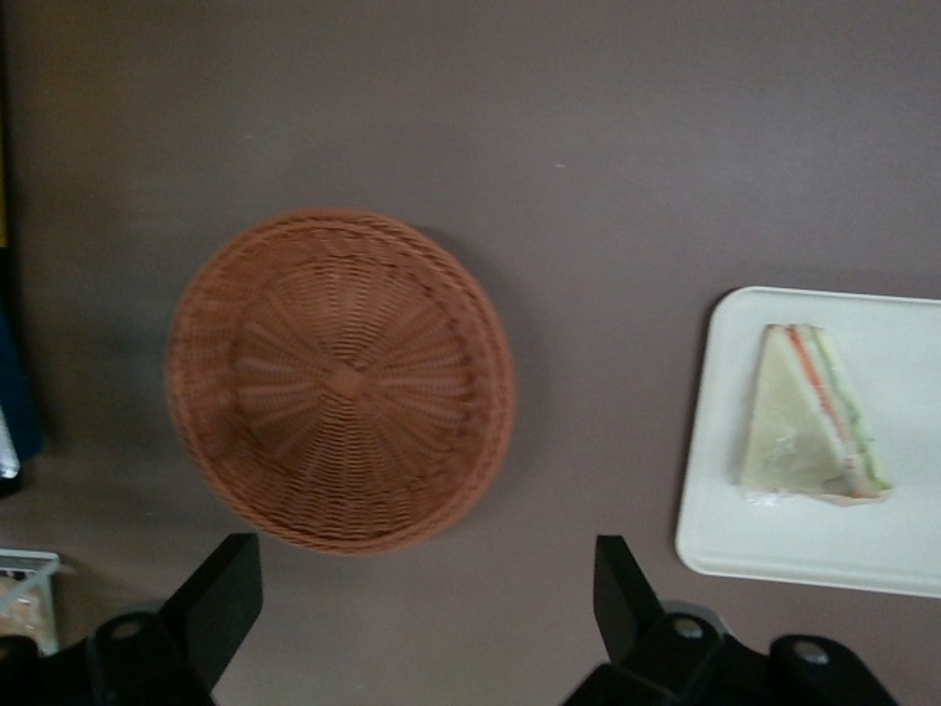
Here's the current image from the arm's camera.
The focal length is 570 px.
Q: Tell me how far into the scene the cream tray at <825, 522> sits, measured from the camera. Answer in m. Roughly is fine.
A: about 0.51 m
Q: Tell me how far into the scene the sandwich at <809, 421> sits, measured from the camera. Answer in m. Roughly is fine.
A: about 0.49 m
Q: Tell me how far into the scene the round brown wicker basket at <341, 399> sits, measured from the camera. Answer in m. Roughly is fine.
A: about 0.51 m
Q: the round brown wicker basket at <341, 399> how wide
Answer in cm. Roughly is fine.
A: about 29 cm
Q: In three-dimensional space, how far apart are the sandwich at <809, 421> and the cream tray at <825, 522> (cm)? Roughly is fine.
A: about 10 cm
